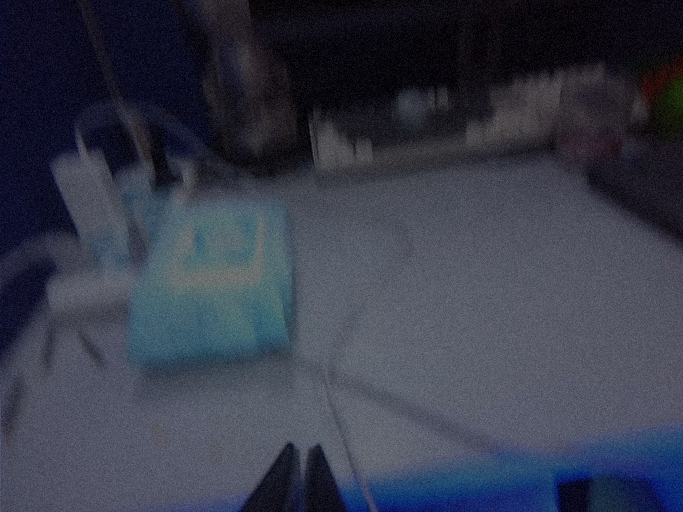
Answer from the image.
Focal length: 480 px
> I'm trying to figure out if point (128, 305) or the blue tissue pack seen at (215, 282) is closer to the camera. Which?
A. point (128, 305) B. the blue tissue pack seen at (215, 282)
B
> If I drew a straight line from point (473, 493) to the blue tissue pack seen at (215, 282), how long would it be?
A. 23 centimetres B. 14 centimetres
A
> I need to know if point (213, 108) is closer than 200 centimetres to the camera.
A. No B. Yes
B
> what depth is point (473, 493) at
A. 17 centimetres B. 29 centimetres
B
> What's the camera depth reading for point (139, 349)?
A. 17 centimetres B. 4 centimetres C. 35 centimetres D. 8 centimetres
C
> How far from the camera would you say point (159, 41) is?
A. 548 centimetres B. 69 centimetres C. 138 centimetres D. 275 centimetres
B
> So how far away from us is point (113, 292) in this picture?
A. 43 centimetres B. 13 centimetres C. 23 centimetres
A
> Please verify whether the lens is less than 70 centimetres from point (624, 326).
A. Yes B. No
A
